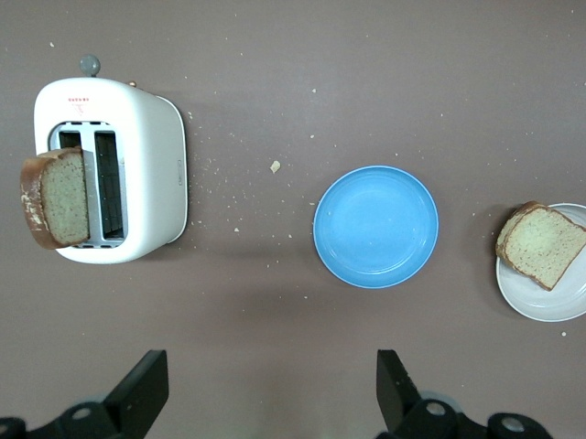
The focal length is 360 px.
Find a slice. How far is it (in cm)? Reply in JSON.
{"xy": [53, 197], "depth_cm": 36.4}
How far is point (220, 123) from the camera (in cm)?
55.8
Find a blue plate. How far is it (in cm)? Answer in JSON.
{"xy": [375, 221], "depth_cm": 57.7}
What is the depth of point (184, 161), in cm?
54.9
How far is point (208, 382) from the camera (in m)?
0.633
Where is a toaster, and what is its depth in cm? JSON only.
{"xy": [129, 132], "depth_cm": 40.7}
